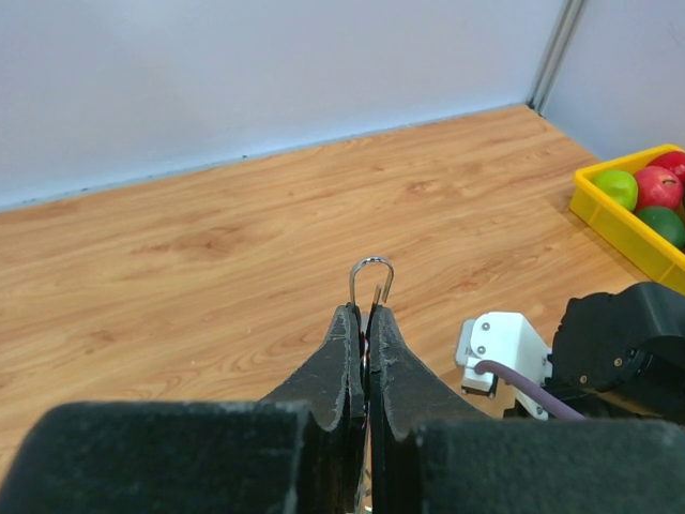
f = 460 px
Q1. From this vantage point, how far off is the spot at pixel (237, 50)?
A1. 62.6 cm

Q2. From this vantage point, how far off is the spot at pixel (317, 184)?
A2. 68.7 cm

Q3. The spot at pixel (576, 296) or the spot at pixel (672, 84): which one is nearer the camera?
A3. the spot at pixel (576, 296)

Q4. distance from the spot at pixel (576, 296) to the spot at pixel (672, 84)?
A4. 44.1 cm

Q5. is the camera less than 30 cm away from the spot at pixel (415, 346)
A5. no

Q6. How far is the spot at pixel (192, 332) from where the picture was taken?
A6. 49.6 cm

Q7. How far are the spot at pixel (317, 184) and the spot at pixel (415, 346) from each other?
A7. 29.9 cm

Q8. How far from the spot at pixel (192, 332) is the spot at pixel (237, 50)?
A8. 37.8 cm

